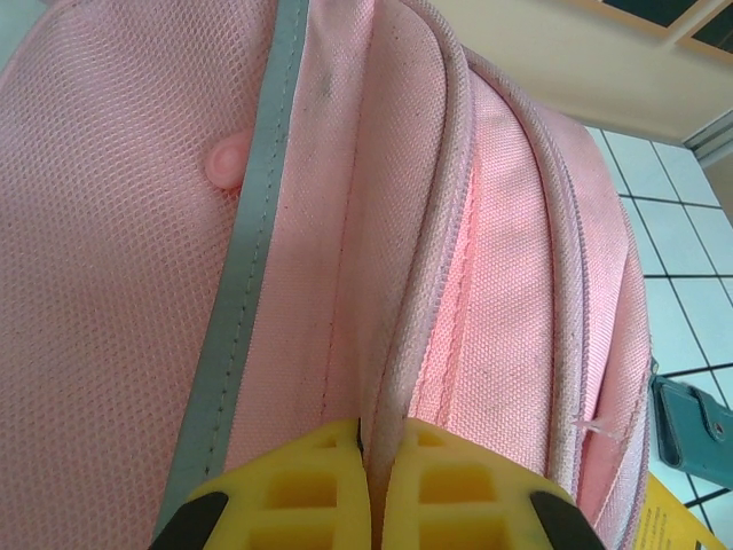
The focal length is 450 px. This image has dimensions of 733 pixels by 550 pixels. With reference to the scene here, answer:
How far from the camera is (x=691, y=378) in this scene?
0.429 m

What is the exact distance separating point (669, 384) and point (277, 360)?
417mm

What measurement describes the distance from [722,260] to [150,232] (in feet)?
2.147

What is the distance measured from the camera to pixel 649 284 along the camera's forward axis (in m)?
0.462

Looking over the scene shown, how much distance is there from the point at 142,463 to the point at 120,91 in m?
0.100

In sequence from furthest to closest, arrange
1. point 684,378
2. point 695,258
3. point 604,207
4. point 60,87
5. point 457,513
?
point 695,258 > point 684,378 > point 604,207 > point 60,87 > point 457,513

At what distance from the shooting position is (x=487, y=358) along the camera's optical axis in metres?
0.107

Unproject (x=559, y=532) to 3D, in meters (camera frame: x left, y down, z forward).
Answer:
(-0.024, 0.031, 0.055)

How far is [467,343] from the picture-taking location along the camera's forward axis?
0.348ft

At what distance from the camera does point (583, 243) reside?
120mm

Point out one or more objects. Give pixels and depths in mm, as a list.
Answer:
- pale grey strip (247, 285): 114 mm
- bag (411, 332): 84 mm

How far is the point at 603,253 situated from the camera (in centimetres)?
13.9

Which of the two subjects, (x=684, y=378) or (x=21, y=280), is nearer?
(x=21, y=280)

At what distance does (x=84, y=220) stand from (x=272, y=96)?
0.060 meters

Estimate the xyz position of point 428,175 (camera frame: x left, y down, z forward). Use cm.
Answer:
(-1.4, -2.1, 9.5)

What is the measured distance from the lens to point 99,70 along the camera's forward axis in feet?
0.416

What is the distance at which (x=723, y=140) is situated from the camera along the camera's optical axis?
2.131ft

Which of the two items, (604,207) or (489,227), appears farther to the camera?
(604,207)
